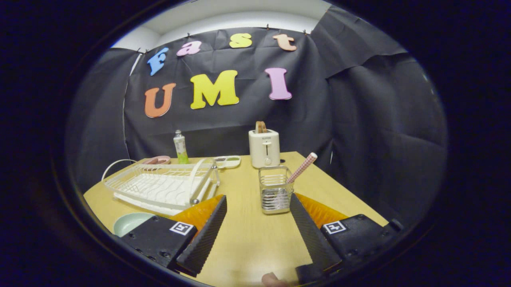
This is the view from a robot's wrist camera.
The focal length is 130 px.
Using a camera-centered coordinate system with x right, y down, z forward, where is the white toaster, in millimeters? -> (18, -21, 525)
